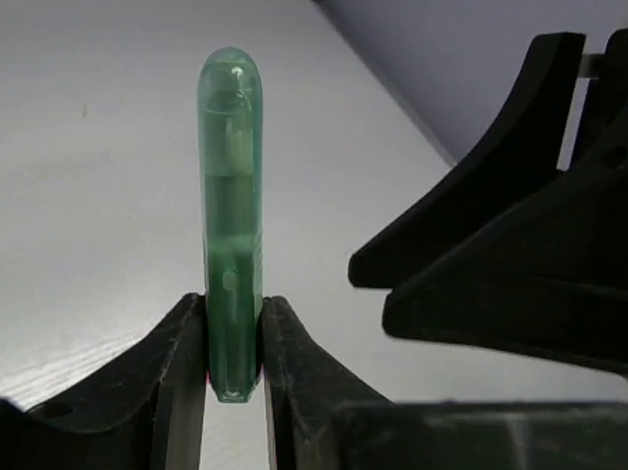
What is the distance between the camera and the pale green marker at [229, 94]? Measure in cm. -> 10.1 cm
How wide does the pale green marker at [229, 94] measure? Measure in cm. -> 1.1 cm
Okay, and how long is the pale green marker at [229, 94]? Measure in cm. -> 7.4 cm
